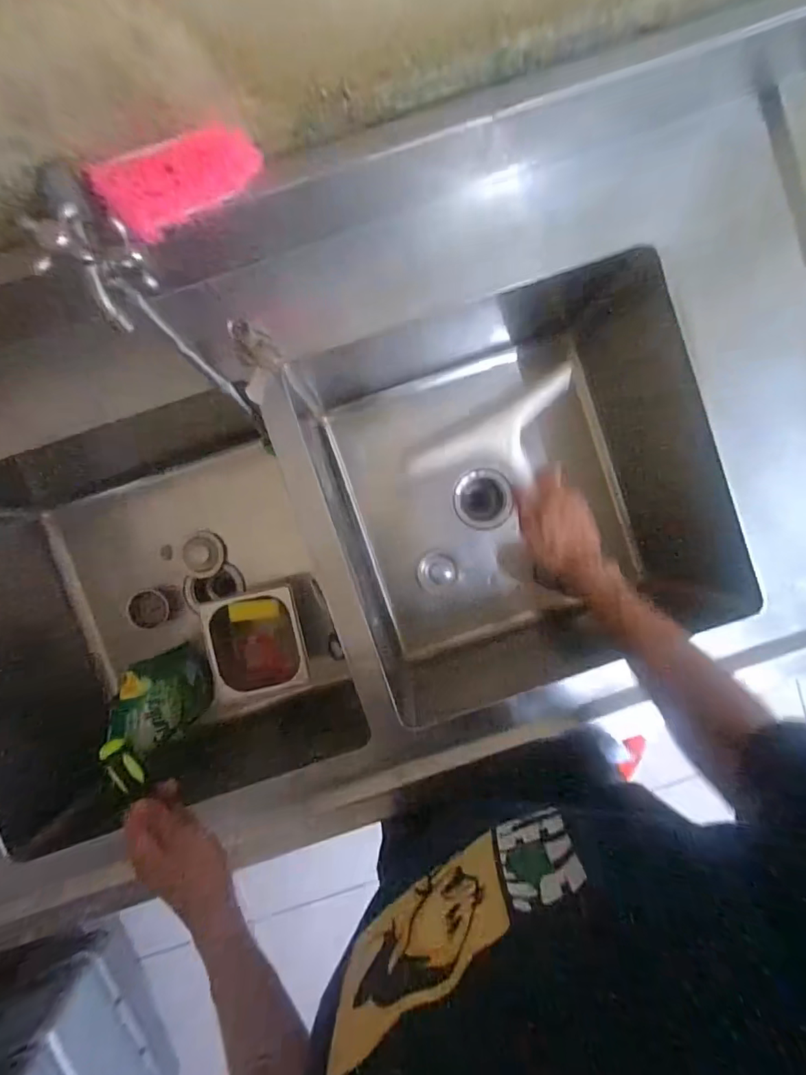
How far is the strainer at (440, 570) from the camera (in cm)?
92.2
